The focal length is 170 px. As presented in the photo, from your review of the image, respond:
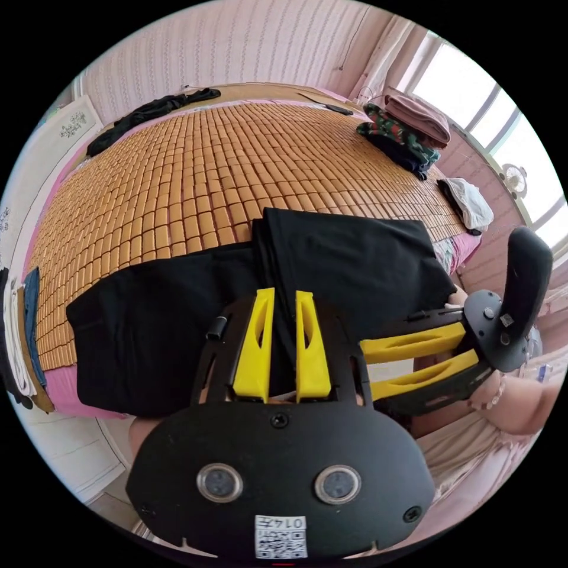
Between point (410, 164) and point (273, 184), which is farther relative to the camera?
point (410, 164)

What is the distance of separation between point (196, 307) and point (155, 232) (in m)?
0.16

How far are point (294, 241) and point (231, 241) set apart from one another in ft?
0.32

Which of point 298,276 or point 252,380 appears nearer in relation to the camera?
point 252,380

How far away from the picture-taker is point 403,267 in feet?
0.94

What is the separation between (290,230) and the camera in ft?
0.85

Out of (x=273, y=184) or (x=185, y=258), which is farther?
(x=273, y=184)

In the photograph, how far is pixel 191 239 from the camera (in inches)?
9.19

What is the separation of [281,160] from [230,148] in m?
0.14

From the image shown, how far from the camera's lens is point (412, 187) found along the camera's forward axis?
1.413 feet

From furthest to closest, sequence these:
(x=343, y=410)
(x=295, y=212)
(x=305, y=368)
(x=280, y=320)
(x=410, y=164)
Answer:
(x=410, y=164), (x=295, y=212), (x=280, y=320), (x=305, y=368), (x=343, y=410)

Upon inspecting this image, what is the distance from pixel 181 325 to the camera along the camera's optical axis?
0.629 ft

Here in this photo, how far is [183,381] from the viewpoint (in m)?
0.17

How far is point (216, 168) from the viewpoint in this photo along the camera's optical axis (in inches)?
11.63

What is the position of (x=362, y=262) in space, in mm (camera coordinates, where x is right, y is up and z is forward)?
(128, 44, 266)

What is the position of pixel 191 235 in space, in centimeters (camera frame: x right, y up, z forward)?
(-15.3, 8.6, 23.5)

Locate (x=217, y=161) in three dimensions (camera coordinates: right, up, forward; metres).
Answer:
(-0.165, 0.302, 0.305)

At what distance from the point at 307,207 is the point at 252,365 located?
297 millimetres

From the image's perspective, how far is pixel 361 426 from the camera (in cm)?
4.2

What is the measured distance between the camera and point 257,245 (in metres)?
0.24

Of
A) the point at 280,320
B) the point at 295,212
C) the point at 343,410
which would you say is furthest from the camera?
the point at 295,212

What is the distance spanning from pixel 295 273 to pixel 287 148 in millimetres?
387

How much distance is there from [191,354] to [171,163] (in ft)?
1.46
